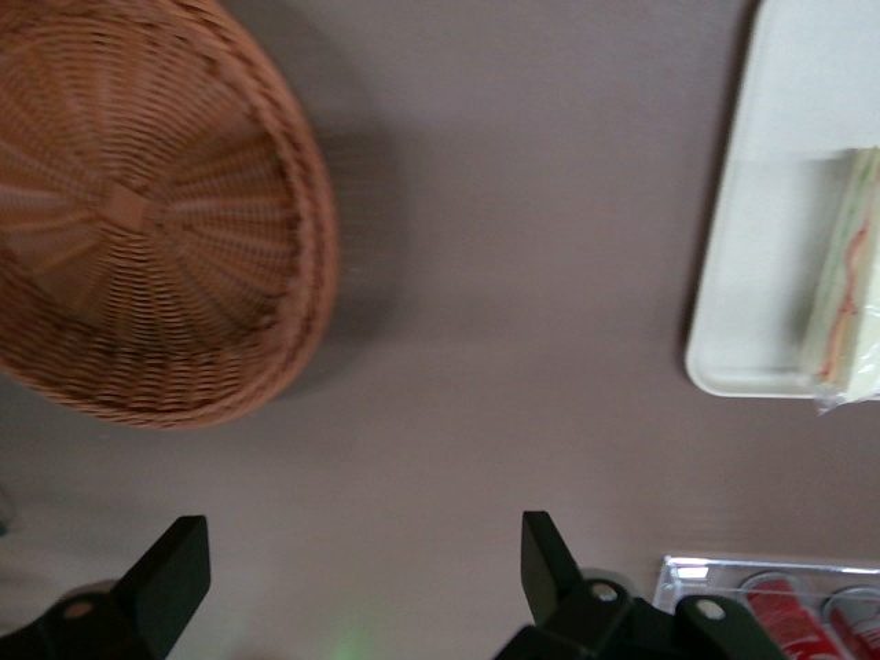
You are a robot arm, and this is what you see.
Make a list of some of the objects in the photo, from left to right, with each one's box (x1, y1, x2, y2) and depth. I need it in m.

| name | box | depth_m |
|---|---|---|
| brown wicker basket | [0, 0, 338, 428] | 0.354 |
| clear plastic container | [653, 556, 880, 659] | 0.461 |
| white tray | [686, 0, 880, 397] | 0.300 |
| red soda can | [741, 572, 844, 660] | 0.461 |
| wrapped sandwich | [803, 148, 880, 410] | 0.334 |

